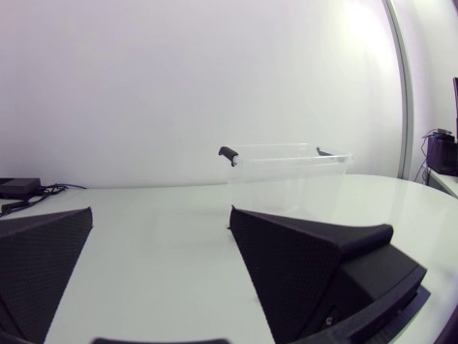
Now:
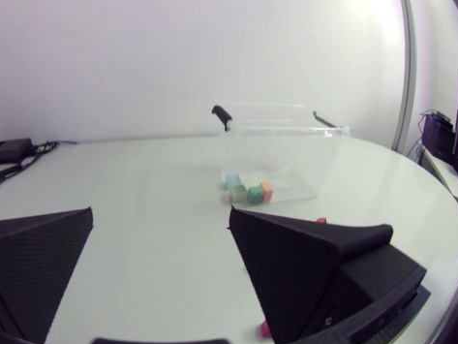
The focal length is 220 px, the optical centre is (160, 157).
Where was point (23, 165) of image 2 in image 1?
[30, 202]
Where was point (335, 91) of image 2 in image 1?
[338, 130]
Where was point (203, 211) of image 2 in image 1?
[212, 249]
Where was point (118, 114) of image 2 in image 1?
[128, 161]
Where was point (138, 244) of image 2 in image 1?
[145, 279]
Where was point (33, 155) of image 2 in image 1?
[41, 195]
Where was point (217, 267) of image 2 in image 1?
[228, 300]
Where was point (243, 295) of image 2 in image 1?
[257, 325]
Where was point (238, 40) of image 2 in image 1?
[243, 87]
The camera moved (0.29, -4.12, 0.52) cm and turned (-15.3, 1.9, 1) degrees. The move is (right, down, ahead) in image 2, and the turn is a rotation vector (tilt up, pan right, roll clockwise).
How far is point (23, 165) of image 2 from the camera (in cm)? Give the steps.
In image 1: (30, 202)
Lens distortion: too large to triangulate
Depth by eye ≈ 65.2 cm
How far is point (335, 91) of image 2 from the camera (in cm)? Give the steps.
In image 1: (338, 130)
Lens distortion: too large to triangulate
Depth by eye ≈ 70.7 cm
